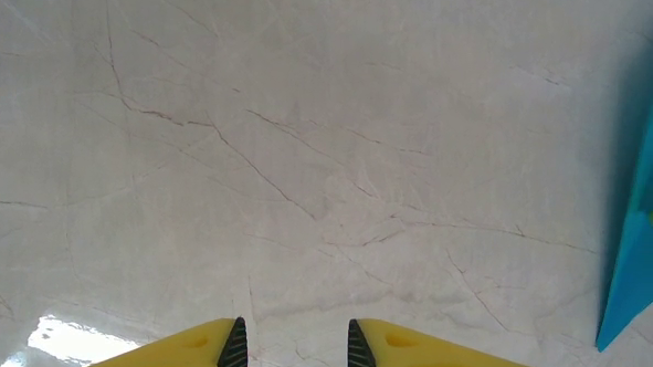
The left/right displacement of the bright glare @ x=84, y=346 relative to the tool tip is 0.084 m to the left.
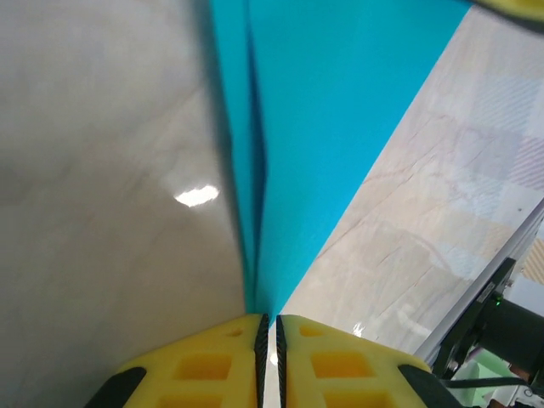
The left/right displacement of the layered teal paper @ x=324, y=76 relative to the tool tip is 0.012 m to the right.
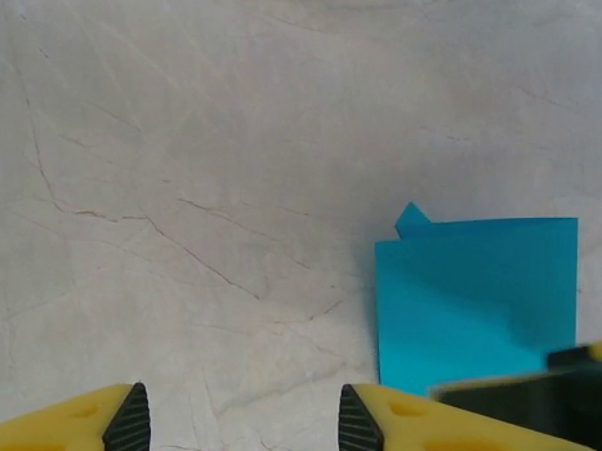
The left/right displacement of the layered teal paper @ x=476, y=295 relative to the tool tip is 0.112 m to the right.
